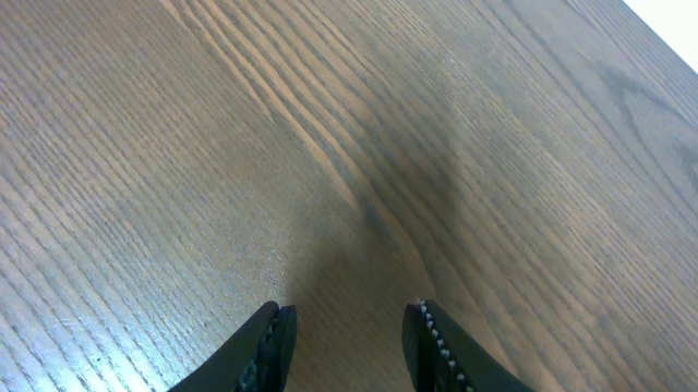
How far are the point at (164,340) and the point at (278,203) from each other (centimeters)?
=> approximately 8.5 centimeters
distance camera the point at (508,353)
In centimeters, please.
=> approximately 20.3 centimeters
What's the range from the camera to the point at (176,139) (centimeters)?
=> approximately 19.0 centimeters
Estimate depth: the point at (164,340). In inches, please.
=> approximately 6.4 inches
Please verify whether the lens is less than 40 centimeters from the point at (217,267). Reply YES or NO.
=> YES
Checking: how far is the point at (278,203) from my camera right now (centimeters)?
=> approximately 19.5 centimeters
